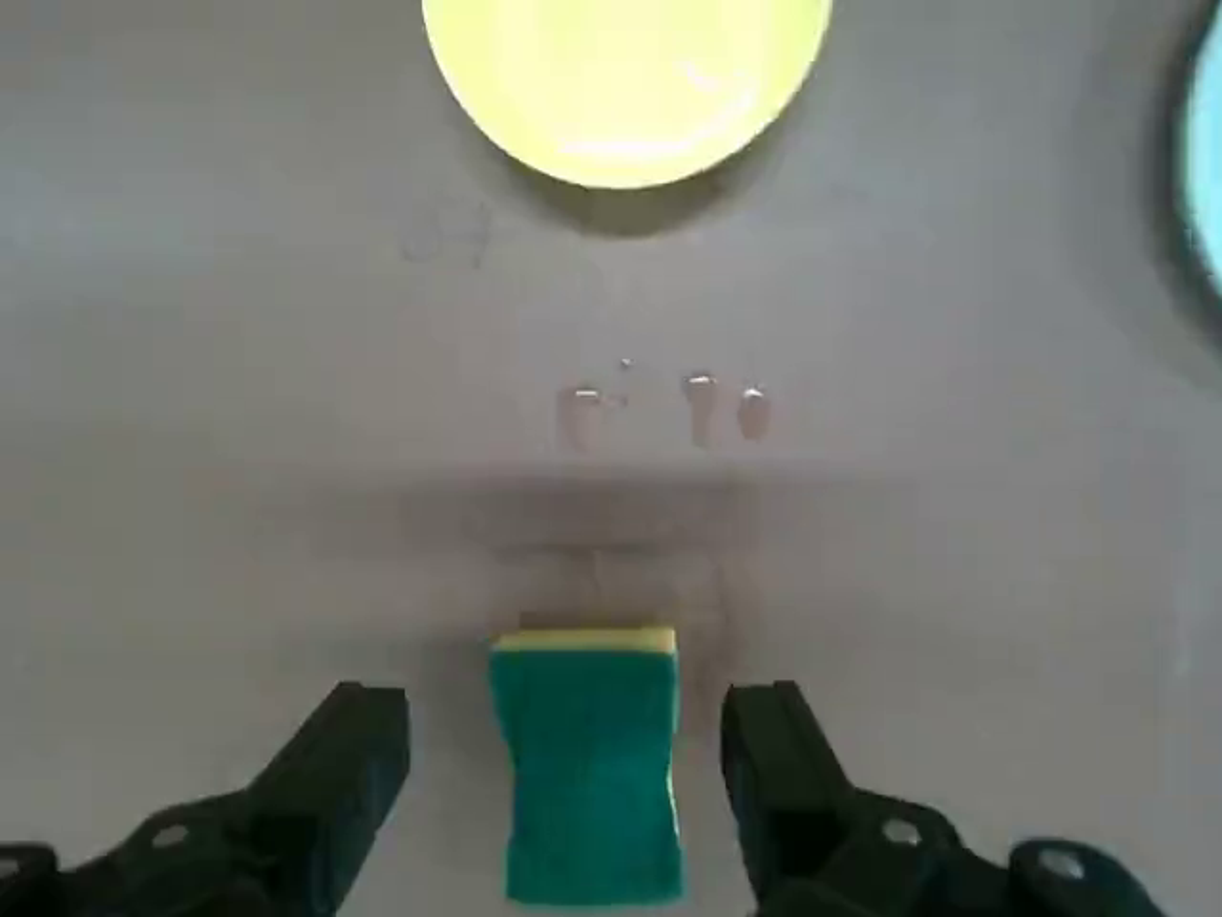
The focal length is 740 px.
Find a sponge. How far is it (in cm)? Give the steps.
Location: (587, 770)
Edges: (512, 769), (670, 766)
Span in the image = √((670 - 512)² + (769 - 766)²) = 158 px
Real span ≈ 5.8 cm
Depth = focal length × real span / span in the image = 740 × 5.8 / 158 = 27.2 cm
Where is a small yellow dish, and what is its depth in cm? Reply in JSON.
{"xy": [625, 77], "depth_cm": 25.2}
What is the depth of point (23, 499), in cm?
29.6
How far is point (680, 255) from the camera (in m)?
0.266
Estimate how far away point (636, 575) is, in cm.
28.7
